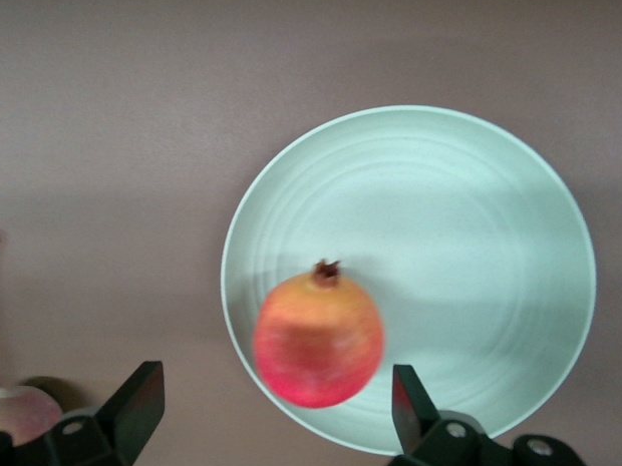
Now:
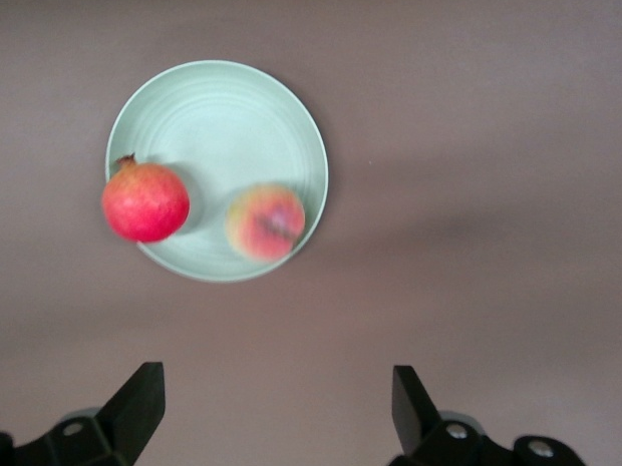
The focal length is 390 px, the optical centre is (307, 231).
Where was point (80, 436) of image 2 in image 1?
on the gripper
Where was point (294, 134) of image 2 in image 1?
[532, 243]
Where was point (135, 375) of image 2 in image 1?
on the gripper
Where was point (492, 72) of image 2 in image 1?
out of view
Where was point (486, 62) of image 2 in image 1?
out of view
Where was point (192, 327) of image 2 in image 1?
out of view
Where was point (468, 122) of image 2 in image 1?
out of view
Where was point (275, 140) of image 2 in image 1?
[494, 245]
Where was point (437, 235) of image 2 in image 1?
out of view
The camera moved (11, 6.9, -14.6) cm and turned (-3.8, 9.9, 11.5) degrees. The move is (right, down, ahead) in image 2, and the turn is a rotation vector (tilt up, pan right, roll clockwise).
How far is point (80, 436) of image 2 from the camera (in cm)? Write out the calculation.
Same point in image 1: it moves with the camera, so can't triangulate
Depth by eye ≈ 10.2 cm
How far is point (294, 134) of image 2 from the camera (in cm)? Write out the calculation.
Same point in image 1: (532, 243)
Lens distortion: small
Without the rotation = (532, 243) rotated by (3.8, -9.9, -11.5) degrees = (446, 182)
Parallax in x = 446 - 294 = 152 px
Pixels from centre = 446 - 307 = 139 px
Depth = (focal length * move right - pixels from centre * move ahead) / parallax = (390 * 11 - 139 * (-14.6)) / 152 = (4290 - (-2029.4)) / 152 = 6319.4 / 152 = 41.6 cm
